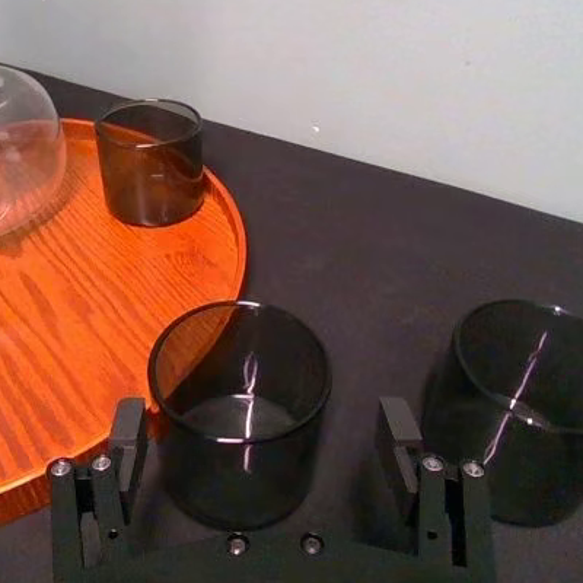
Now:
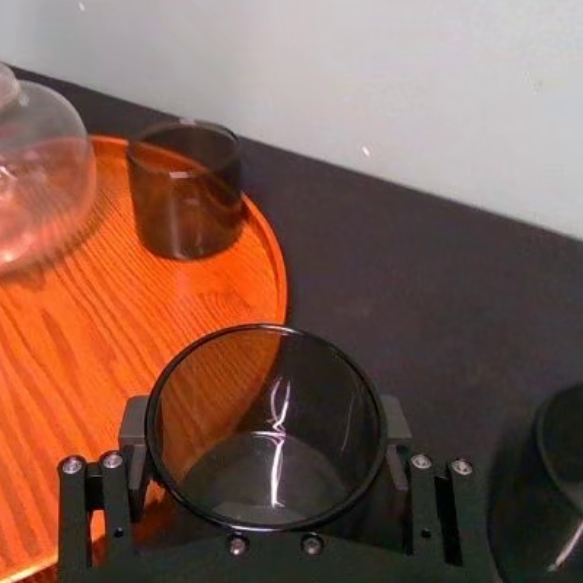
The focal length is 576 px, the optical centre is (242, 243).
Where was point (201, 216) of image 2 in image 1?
[166, 188]
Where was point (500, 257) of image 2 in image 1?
[436, 217]
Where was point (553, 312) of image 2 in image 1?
[480, 262]
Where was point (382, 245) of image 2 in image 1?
[331, 210]
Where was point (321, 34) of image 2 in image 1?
[272, 20]
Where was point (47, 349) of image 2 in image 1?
[27, 306]
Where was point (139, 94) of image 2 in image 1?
[101, 81]
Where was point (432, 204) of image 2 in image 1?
[376, 174]
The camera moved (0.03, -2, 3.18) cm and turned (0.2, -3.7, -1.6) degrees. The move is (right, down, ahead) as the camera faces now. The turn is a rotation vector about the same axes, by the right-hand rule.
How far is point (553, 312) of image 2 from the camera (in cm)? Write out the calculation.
In image 1: (480, 262)
Lens distortion: small
Without the rotation = (480, 262) rotated by (-0.2, 3.7, 1.6) degrees = (524, 272)
Shift in y = 272 − 312 = -40 px
Pixels from centre = 272 − 243 = 29 px
Depth = (focal length × move down − pixels from centre × move ahead) ÷ shift = (576 × (-2) − 29 × 3.18) ÷ (-40) = (-1152 − 92.22) ÷ (-40) = -1244.22 ÷ (-40) = 31.1 cm
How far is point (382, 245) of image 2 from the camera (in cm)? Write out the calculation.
In image 1: (331, 210)
Lens distortion: small
Without the rotation = (331, 210) rotated by (-0.2, 3.7, 1.6) degrees = (370, 215)
Shift in y = 215 − 245 = -30 px
Pixels from centre = 215 − 243 = -28 px
Depth = (focal length × move down − pixels from centre × move ahead) ÷ shift = (576 × (-2) − (-28) × 3.18) ÷ (-30) = (-1152 − (-89.04)) ÷ (-30) = -1062.96 ÷ (-30) = 35.4 cm
